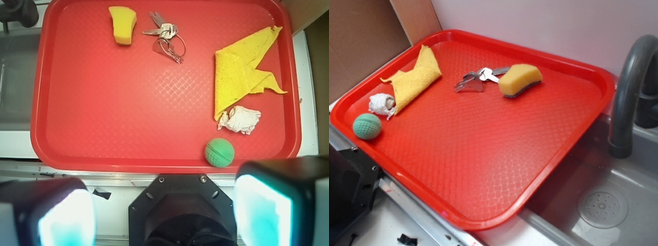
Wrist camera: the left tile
The green ball at (219, 152) is approximately 0.038 m in width.
The white paper at (240, 119) is approximately 0.050 m in width.
The camera is separated from the white paper at (240, 119) by 0.261 m.
